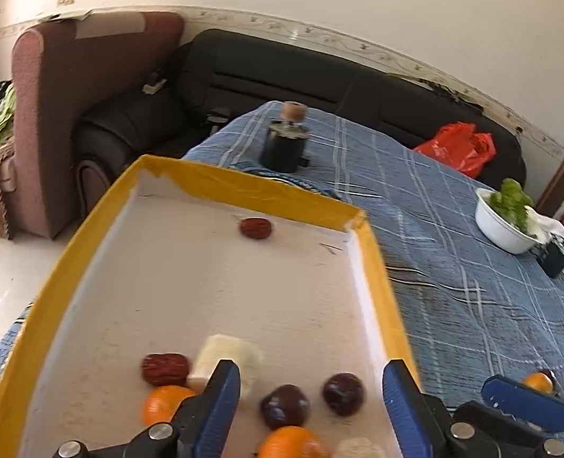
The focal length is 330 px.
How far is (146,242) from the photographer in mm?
257

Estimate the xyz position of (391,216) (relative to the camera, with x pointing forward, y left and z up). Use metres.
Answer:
(0.410, -0.142, 0.019)

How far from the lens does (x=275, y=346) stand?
21.5 centimetres

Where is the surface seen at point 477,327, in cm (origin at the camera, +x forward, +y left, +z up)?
(28.0, -20.1, -9.6)

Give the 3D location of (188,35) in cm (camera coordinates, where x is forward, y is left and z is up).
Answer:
(156.2, 54.2, 110.7)

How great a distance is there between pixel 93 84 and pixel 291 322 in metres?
1.31

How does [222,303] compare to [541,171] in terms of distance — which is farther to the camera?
[541,171]

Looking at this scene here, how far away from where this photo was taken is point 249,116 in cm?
57.7

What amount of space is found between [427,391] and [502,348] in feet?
0.43

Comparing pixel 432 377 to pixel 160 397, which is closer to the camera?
pixel 160 397

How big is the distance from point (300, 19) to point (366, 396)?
175.9 centimetres

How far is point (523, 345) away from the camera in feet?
0.89

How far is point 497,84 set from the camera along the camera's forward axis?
1.39 metres

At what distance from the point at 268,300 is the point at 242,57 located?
1.49m

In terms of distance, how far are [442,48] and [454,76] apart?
0.553 ft

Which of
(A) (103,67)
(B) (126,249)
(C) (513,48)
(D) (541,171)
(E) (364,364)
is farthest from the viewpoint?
(D) (541,171)

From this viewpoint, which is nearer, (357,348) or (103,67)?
(357,348)

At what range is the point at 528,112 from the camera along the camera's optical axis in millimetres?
1407

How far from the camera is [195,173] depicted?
11.96 inches

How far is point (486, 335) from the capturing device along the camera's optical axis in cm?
27.6

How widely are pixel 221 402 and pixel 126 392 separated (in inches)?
4.17

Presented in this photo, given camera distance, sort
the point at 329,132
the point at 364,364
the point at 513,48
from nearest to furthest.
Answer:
the point at 364,364 < the point at 329,132 < the point at 513,48

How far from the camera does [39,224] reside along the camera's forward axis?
45.15 inches
